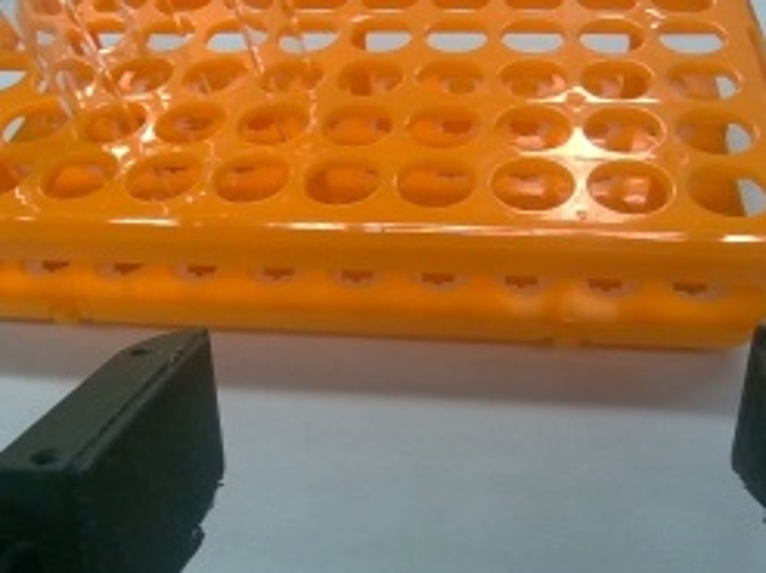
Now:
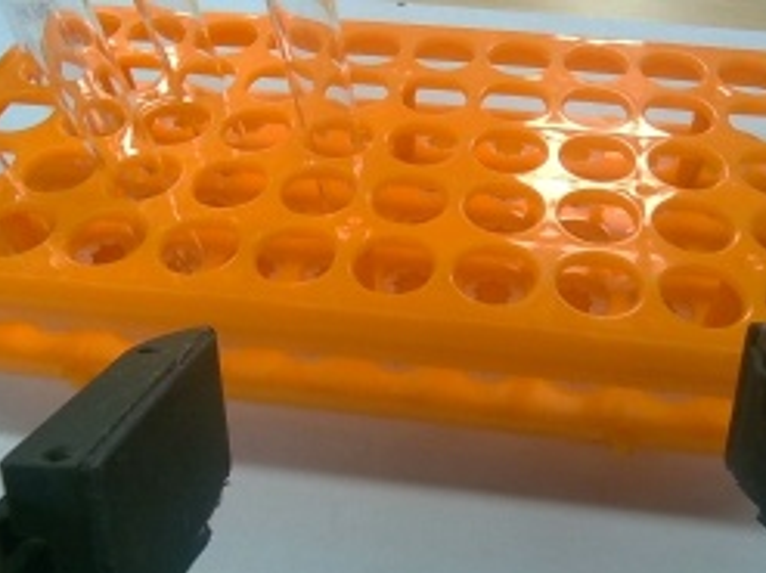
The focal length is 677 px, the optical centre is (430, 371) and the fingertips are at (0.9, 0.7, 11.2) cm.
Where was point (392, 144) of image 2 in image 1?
[341, 78]
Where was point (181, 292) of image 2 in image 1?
[148, 218]
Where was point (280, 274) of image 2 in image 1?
[238, 194]
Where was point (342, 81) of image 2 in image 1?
[293, 31]
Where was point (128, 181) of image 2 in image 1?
[98, 128]
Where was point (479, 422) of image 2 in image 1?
[436, 328]
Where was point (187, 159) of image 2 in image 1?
[152, 105]
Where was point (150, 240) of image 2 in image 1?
[118, 175]
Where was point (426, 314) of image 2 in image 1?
[373, 220]
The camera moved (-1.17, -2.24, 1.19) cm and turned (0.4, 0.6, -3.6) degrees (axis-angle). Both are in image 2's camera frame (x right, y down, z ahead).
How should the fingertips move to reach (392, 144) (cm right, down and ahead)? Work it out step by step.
Same point in image 1: (341, 78)
Lens distortion: small
Without the rotation = (341, 78) rotated by (-0.4, -0.6, 3.6) degrees = (352, 78)
Parallax in y = 78 − 144 = -66 px
Pixels from centre = 78 − 371 = -293 px
Depth = (focal length × move down − pixels from centre × move ahead) ÷ parallax = (677 × (-2.24) − (-293) × 1.19) ÷ (-66) = (-1516.48 − (-348.67)) ÷ (-66) = -1167.81 ÷ (-66) = 17.7 cm
Right of the camera = (x − centre x) × depth ÷ focal length = (392 − 430) × 17.7 ÷ 677 = -1.0 cm
Down from the camera = (y − centre y) × depth ÷ focal length = (144 − 371) × 17.7 ÷ 677 = -5.9 cm
From the fingertips = (right, down, depth) − fingertips = (-1.0, -5.9, 17.7) − (0.9, 0.7, 11.2) = (-1.9, -6.6, 6.5) cm
Is that point where the fingertips would close? no
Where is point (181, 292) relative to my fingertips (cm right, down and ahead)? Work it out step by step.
Same point in image 1: (148, 218)
Lens distortion: small
Without the rotation = (148, 218) rotated by (-0.4, -0.6, 3.6) degrees = (150, 205)
Parallax in y = 205 − 292 = -87 px
Pixels from centre = 205 − 371 = -166 px
Depth = (focal length × move down − pixels from centre × move ahead) ÷ parallax = (677 × (-2.24) − (-166) × 1.19) ÷ (-87) = (-1516.48 − (-197.54)) ÷ (-87) = -1318.94 ÷ (-87) = 15.2 cm
Right of the camera = (x − centre x) × depth ÷ focal length = (181 − 430) × 15.2 ÷ 677 = -5.6 cm
Down from the camera = (y − centre y) × depth ÷ focal length = (292 − 371) × 15.2 ÷ 677 = -1.8 cm
From the fingertips = (right, down, depth) − fingertips = (-5.6, -1.8, 15.2) − (0.9, 0.7, 11.2) = (-6.5, -2.5, 4.0) cm
Is that point where the fingertips would close? no
